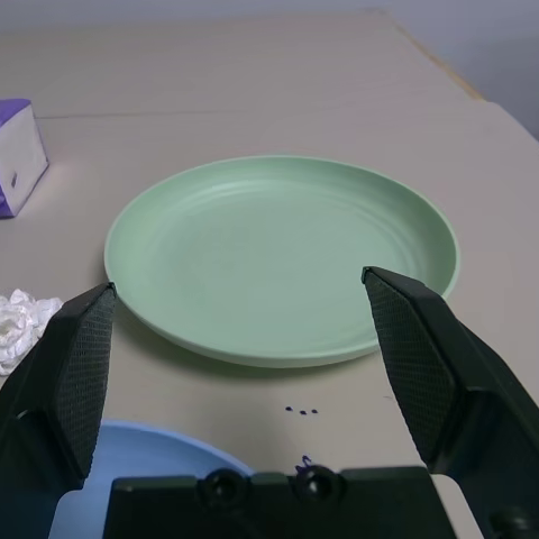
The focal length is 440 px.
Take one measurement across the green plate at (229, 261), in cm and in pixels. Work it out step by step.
True span ≈ 18.2 cm
Edge pixels: (104, 261), (458, 261)
Span in pixels = 458 - 104 = 354 px
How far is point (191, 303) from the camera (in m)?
0.239
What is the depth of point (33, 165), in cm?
35.5
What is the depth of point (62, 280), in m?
0.270
